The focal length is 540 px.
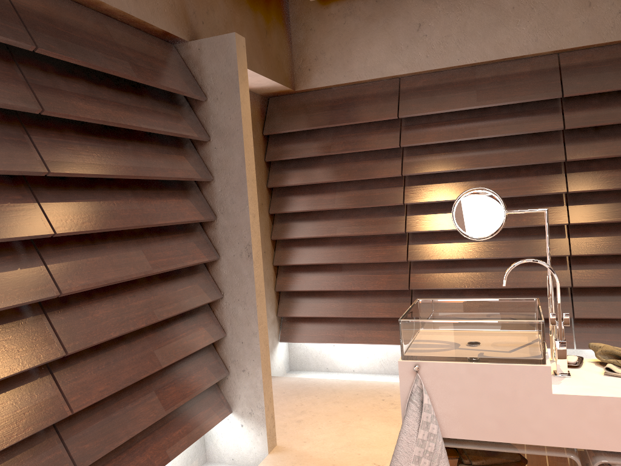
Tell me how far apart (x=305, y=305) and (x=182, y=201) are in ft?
5.62

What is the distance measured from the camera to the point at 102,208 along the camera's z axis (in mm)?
1922

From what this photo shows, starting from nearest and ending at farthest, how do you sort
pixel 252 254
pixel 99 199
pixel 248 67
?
1. pixel 99 199
2. pixel 252 254
3. pixel 248 67

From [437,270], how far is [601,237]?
3.25 ft

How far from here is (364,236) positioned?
375cm

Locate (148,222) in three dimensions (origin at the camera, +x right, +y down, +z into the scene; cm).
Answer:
(-63, -4, 210)

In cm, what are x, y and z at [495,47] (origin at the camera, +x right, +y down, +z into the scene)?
(115, -116, 336)

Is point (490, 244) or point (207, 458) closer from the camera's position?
point (207, 458)

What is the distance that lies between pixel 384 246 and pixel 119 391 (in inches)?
83.4

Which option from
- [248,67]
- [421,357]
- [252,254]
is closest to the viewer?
[421,357]

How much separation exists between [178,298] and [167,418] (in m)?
0.50

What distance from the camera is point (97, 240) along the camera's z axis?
1.95m

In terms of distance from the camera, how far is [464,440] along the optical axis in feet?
5.34

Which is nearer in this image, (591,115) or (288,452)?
(288,452)

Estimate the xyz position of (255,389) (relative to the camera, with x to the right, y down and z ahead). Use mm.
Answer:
(-264, 753, 2585)

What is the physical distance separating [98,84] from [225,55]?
697 millimetres

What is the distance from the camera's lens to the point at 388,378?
3.76 m

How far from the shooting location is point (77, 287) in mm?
1742

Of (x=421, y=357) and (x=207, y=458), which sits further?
(x=207, y=458)

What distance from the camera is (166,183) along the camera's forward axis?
2.38m

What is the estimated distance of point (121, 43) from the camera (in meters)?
2.13

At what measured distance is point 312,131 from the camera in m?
3.84

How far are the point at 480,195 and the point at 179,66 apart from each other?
4.92ft
